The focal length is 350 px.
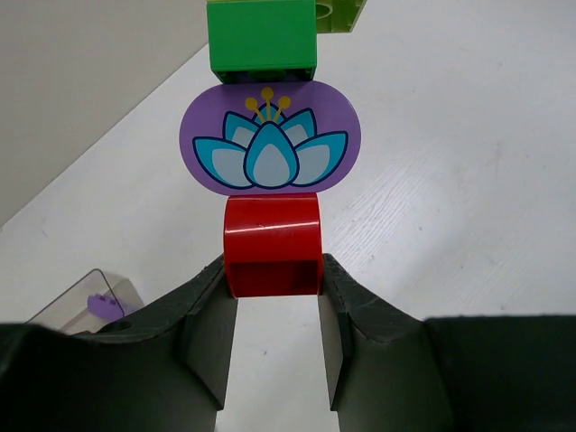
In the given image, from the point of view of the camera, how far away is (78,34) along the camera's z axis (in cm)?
42.8

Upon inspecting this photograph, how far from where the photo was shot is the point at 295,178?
0.124m

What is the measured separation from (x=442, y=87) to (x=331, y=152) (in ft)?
1.475

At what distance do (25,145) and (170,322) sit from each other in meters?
0.525

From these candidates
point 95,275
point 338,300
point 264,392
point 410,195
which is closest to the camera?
point 338,300

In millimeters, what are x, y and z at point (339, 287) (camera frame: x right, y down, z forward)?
(15, 20, 100)

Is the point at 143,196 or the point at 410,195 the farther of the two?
the point at 143,196

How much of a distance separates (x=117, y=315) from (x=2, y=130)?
0.894ft

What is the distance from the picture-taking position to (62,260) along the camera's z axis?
19.66 inches

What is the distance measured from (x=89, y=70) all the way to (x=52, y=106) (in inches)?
2.63

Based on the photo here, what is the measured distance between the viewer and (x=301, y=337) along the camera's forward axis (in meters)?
0.411

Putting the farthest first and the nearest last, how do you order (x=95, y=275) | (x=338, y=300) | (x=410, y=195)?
(x=95, y=275), (x=410, y=195), (x=338, y=300)

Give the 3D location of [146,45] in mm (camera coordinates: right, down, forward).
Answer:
(-200, -240, 499)

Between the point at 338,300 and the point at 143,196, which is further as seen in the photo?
the point at 143,196

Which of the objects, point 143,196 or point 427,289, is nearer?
point 427,289

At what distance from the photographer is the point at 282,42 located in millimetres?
102

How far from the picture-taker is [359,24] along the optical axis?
0.552m

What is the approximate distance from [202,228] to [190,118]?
375 millimetres

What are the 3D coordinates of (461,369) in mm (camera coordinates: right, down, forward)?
(16, 14, 31)

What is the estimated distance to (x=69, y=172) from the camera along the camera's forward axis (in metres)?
0.549

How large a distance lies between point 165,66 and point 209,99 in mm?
497

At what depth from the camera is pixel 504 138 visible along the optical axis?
17.75 inches

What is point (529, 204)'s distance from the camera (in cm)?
41.9
